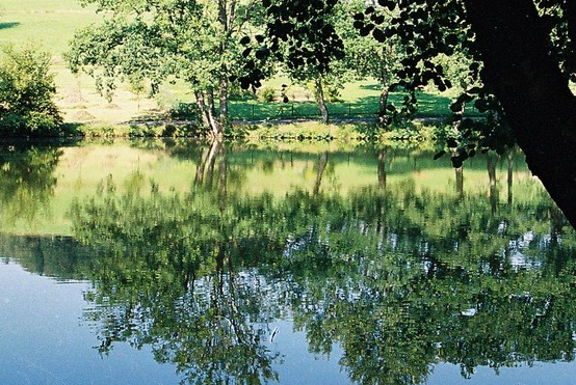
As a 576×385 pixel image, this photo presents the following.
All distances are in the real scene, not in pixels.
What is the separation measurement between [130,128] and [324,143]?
31.6 ft

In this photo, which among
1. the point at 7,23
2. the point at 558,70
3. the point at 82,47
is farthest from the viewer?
the point at 7,23

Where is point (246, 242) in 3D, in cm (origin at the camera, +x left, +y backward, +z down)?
(72, -1575, 87)

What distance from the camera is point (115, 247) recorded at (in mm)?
15307

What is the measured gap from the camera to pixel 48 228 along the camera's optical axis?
17.3m

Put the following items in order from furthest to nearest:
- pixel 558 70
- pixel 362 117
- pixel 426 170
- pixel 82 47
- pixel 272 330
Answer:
pixel 362 117
pixel 82 47
pixel 426 170
pixel 272 330
pixel 558 70

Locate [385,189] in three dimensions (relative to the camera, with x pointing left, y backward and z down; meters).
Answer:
(-2.50, -23.30, -0.08)

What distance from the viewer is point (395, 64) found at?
137 ft

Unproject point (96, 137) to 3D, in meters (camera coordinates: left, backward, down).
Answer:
(9.07, -42.60, -2.60)

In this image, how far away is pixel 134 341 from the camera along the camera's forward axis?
967 centimetres

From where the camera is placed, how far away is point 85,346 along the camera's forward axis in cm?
954

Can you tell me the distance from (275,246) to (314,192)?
7342mm

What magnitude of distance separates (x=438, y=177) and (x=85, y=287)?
16092 millimetres

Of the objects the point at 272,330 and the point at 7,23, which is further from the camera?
the point at 7,23

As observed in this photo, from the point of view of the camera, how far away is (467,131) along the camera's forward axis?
4.25 metres

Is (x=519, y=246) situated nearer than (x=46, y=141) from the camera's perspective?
Yes

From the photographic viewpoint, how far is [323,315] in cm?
1072

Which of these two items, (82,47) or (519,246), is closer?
(519,246)

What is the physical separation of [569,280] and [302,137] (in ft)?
98.2

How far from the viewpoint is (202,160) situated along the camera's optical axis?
103ft

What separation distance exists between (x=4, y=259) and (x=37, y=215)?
465 cm

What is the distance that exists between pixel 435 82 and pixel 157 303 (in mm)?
7591

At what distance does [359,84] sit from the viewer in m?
58.8
